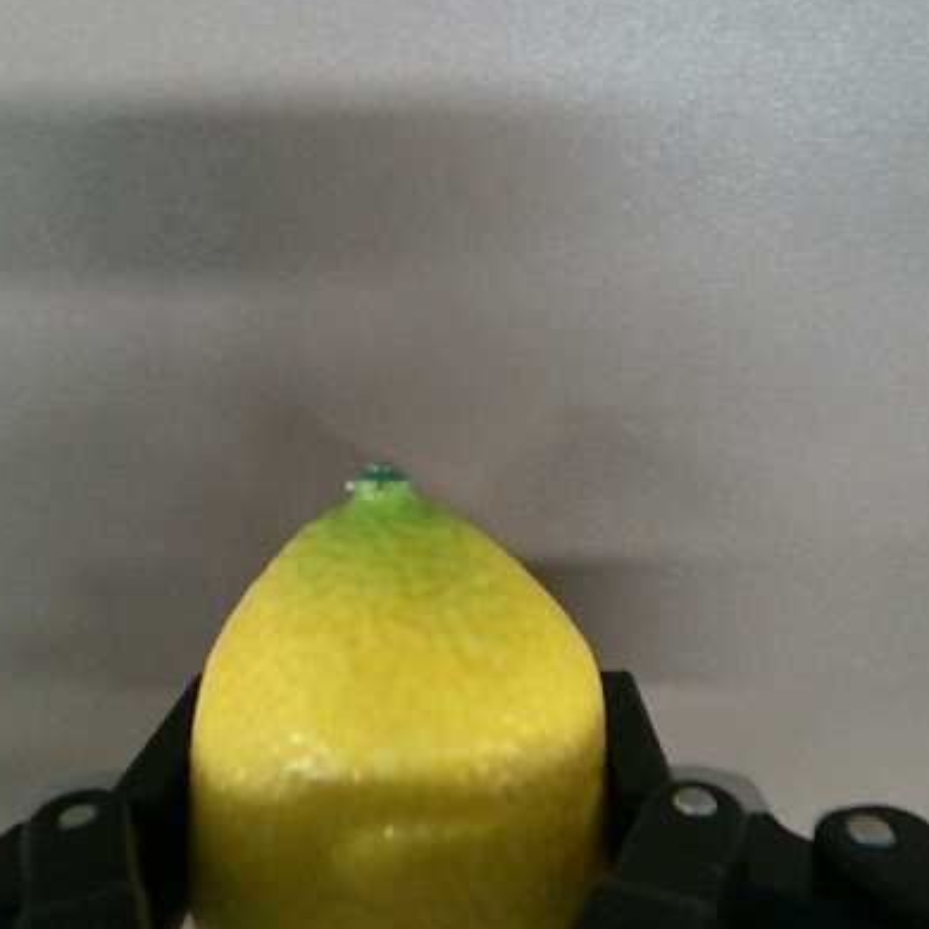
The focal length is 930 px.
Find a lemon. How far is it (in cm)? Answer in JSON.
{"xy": [398, 749], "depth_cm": 10.5}
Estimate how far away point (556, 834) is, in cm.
10.9
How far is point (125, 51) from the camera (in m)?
0.158
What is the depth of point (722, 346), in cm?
17.0
